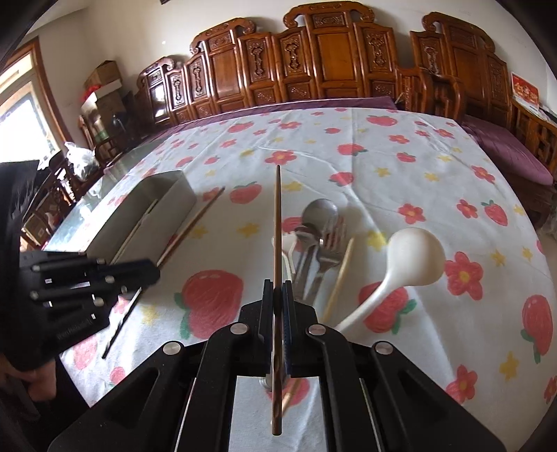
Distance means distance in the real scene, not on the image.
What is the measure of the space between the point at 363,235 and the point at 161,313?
0.236 m

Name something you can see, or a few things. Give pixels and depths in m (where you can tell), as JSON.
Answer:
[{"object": "metal spoon", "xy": [319, 212], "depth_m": 0.236}, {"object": "tray", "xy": [153, 205]}, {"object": "white ladle", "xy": [411, 259], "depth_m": 0.137}, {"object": "pale chopstick", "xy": [339, 278], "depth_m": 0.186}]

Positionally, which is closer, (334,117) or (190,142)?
(334,117)

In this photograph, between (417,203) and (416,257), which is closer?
(416,257)

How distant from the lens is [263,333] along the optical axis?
7.9 cm

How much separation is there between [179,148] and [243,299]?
0.569 m

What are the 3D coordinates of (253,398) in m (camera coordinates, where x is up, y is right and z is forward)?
(-0.129, -0.018, 0.131)

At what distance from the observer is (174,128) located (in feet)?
4.464

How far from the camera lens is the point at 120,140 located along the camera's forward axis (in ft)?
4.500

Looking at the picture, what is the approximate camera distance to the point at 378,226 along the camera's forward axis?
21.9 centimetres

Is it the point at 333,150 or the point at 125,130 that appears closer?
the point at 333,150

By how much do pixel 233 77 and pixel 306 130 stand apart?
1083 mm

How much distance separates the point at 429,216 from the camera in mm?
210

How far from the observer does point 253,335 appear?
0.259 ft

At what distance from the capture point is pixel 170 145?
0.637 m

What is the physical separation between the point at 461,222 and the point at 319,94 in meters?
1.136

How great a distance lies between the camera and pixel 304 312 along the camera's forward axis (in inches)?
3.69

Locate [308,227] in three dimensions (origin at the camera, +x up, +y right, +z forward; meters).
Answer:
(0.007, 0.034, 0.230)
